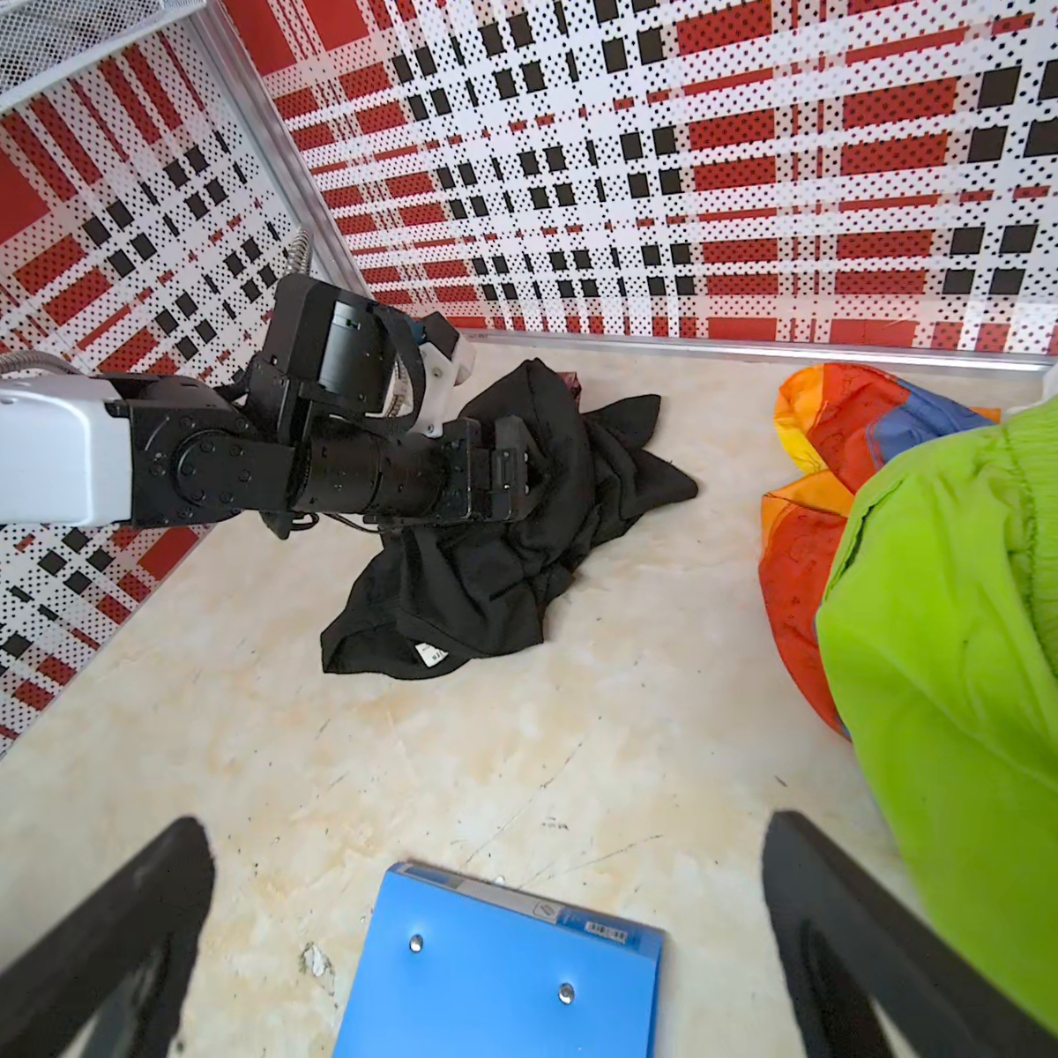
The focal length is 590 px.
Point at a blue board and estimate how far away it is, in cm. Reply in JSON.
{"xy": [462, 997], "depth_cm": 30.5}
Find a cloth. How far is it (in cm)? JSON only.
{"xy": [457, 589], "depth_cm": 42.7}
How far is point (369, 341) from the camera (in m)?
0.333
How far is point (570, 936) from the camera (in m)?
0.304
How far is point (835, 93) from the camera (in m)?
0.426
